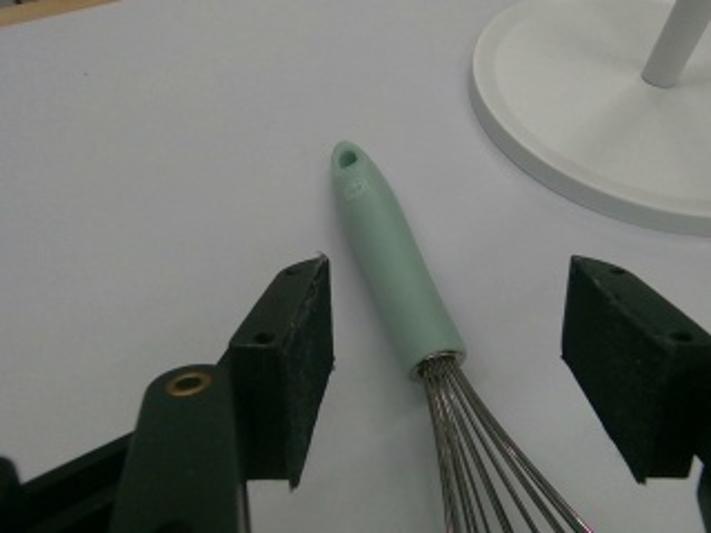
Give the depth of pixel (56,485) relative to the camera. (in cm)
6.4 cm.
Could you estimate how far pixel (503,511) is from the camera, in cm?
14.4 cm.
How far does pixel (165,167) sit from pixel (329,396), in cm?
14.8 cm.
